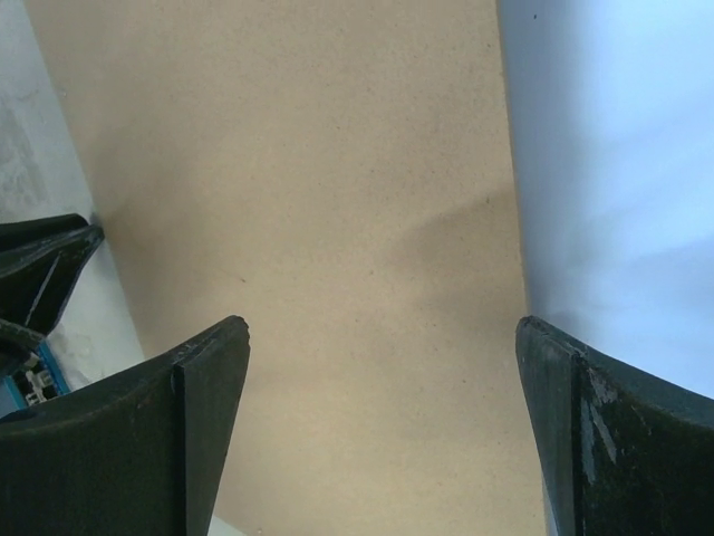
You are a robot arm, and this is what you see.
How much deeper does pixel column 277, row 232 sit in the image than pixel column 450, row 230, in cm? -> 5.8 centimetres
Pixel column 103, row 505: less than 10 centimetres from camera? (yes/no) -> yes
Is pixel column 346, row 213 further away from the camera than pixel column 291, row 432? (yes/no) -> no
